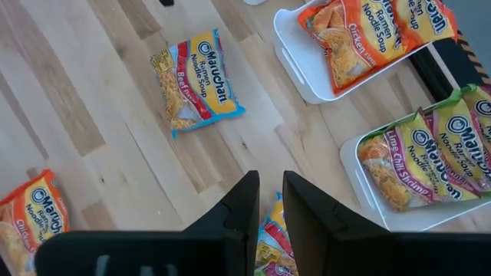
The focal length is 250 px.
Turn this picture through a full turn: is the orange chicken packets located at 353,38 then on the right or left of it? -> Right.
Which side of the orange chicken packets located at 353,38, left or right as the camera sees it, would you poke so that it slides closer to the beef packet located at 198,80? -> Right.
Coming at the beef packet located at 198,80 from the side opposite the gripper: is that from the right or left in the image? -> Left.
